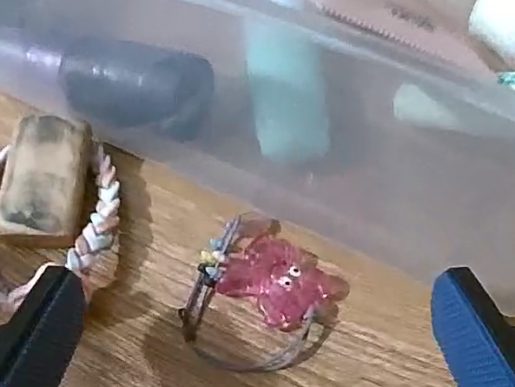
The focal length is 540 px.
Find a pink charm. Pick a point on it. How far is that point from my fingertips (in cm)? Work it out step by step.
Where the fingertips would meet: pixel (258, 286), depth: about 12.9 cm
Pink charm: pixel (275, 273), depth: about 14.3 cm
Forward = object depth - fingertip depth = 14.3 - 12.9 = 1.4 cm
Right of the fingertips: about 0.5 cm
Down from the fingertips: about 0.0 cm
Distance = sqrt(forward^2 + right^2 + down^2) = sqrt(1.4^2 + 0.5^2 + 0.0^2) = 1.5 cm
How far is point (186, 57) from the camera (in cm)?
11.9
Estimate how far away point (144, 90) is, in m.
0.138
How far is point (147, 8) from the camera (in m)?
0.112
